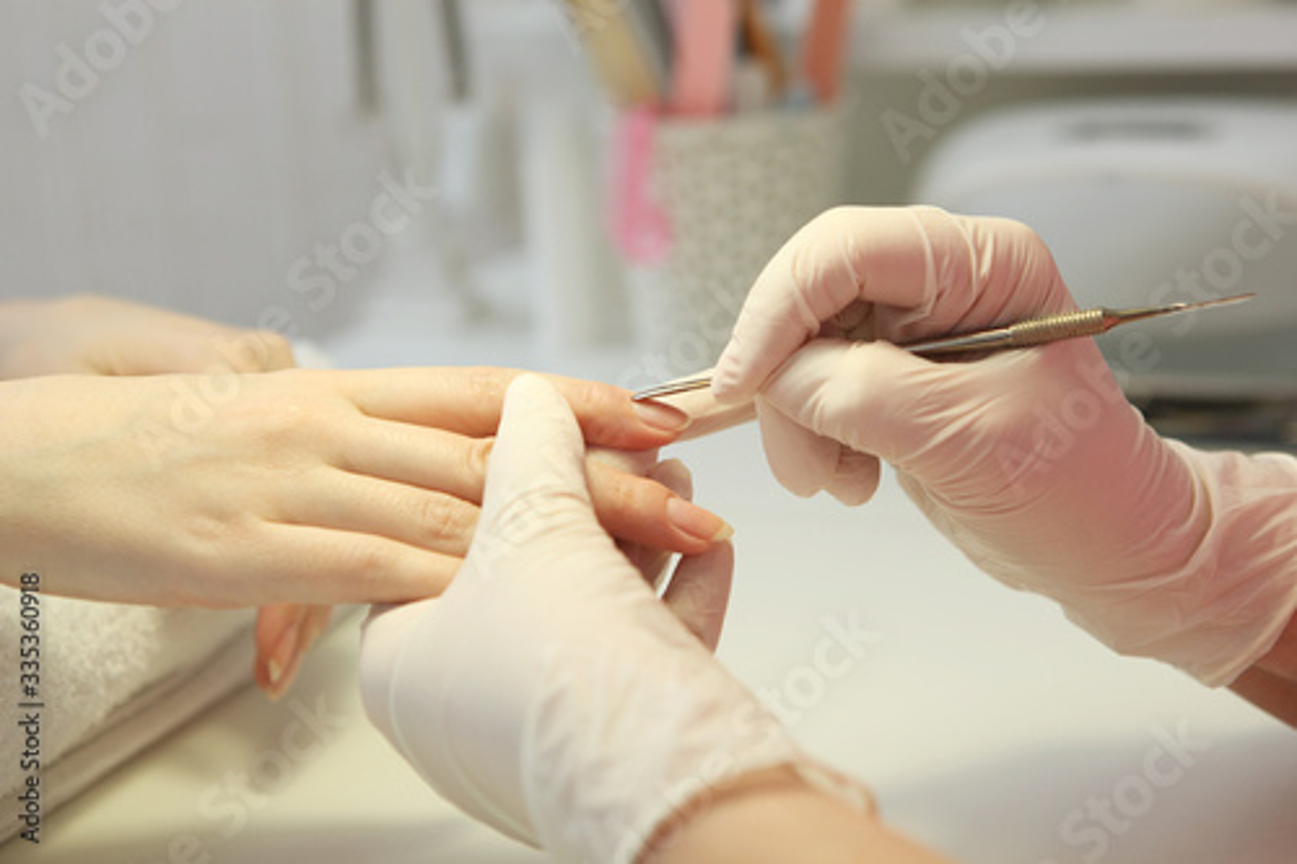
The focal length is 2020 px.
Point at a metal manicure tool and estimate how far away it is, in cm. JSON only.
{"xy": [1002, 336], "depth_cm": 42.4}
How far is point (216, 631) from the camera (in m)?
0.503
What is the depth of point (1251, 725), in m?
0.482
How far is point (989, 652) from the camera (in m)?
0.512
